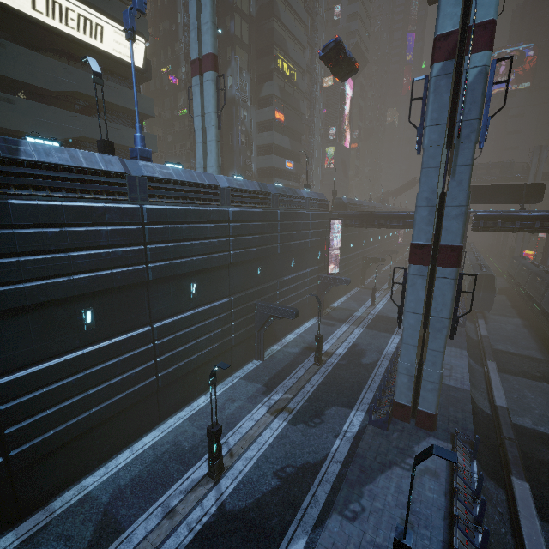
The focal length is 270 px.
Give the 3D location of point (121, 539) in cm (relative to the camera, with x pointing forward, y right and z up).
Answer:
(992, -553, -960)

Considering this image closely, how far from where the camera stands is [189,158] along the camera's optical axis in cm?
3794

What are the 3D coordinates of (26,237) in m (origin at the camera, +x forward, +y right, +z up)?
(9.47, -8.57, 1.29)

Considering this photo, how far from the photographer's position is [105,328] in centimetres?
1230

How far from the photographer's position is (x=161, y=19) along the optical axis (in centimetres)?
3631

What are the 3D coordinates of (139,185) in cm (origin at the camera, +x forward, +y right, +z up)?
(1303, -641, 421)

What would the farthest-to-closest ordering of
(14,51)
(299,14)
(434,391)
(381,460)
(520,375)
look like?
(299,14) > (520,375) > (14,51) > (434,391) > (381,460)

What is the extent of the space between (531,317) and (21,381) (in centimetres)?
4928

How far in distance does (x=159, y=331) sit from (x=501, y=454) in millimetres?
19381

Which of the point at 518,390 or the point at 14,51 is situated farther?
the point at 518,390

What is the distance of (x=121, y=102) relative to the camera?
22359mm

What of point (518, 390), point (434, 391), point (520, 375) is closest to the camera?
point (434, 391)

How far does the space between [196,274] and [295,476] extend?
11.4 meters

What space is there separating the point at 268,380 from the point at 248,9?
41065 mm

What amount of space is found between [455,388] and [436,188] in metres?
14.1

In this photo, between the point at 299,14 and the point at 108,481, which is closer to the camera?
the point at 108,481

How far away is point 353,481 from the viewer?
1218cm

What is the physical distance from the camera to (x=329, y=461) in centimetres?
1315

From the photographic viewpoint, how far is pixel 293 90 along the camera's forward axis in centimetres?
4041

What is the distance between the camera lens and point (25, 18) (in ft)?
55.2

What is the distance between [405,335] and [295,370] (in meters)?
9.10

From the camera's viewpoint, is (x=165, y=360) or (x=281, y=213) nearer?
(x=165, y=360)

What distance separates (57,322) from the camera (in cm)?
1071
